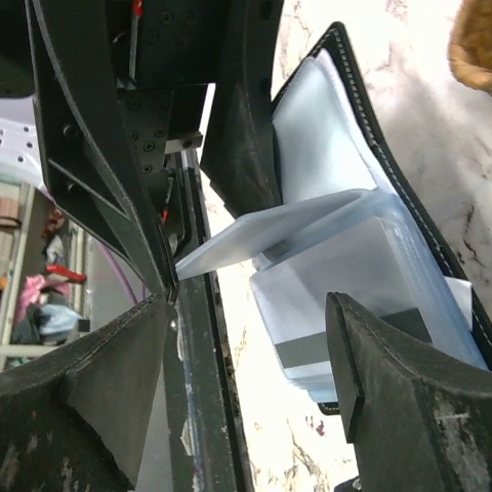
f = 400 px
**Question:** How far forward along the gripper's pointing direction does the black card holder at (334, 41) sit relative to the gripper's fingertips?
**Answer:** 83 millimeters

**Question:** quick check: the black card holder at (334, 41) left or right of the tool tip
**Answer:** right

